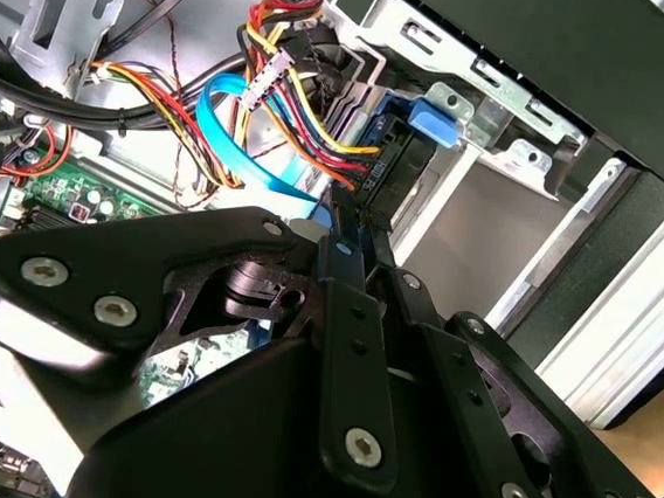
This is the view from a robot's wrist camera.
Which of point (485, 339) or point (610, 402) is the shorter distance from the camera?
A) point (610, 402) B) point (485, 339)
B
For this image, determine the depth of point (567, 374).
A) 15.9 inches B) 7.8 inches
A
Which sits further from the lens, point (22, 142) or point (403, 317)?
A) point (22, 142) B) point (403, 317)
A
